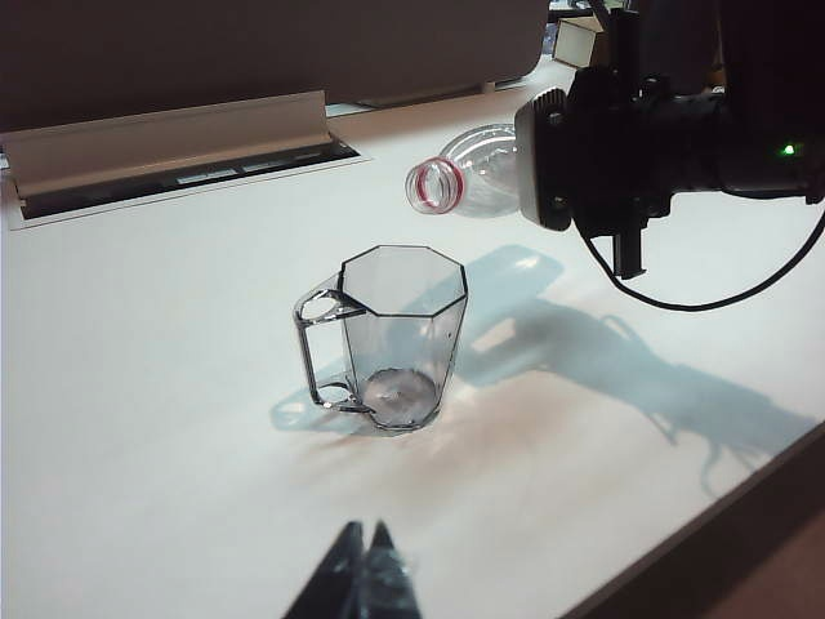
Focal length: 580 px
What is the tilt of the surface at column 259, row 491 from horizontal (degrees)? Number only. 0
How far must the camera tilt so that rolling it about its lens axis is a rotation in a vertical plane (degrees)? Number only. 38
